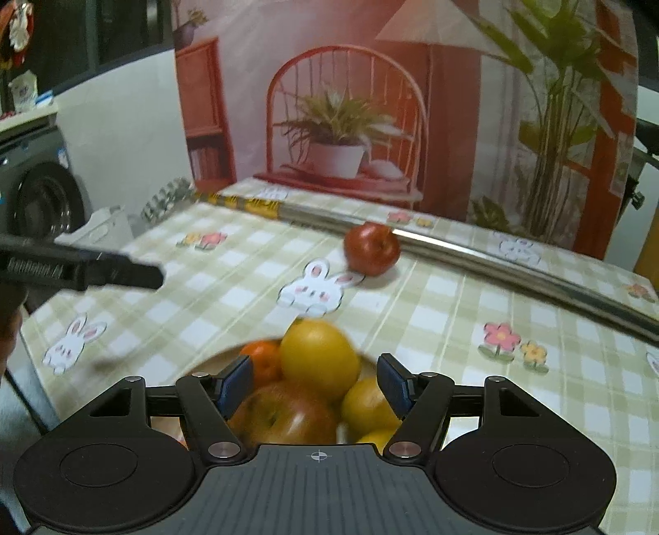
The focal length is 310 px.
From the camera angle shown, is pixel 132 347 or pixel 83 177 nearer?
pixel 132 347

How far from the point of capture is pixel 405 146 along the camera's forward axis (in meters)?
0.622

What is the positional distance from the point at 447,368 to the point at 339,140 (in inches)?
23.96

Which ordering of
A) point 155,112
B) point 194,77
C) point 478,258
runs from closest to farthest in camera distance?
point 478,258 < point 194,77 < point 155,112

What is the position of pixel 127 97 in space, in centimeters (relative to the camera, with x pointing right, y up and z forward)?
(-86.0, 87.4, 100.2)

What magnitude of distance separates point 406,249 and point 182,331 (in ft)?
0.940

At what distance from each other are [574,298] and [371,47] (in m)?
0.608

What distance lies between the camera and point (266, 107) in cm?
69.6

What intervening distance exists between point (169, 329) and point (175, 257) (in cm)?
15.4

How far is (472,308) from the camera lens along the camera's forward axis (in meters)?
0.304

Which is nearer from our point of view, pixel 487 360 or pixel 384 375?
pixel 384 375

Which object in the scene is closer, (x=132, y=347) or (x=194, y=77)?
(x=132, y=347)

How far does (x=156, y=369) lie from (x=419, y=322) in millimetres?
260

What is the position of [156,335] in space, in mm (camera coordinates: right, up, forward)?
(-170, -47, 295)

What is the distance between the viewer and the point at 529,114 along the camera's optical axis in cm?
44.1

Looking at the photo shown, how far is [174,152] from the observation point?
1202 mm

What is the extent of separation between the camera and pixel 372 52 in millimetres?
510

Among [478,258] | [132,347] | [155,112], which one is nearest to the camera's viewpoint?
[132,347]

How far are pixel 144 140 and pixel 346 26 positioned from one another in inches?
42.55

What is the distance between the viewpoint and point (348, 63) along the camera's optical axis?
0.547 meters

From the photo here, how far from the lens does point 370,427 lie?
17.3cm

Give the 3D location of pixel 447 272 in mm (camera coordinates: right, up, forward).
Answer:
(160, 22, 357)

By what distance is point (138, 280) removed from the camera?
17.9cm
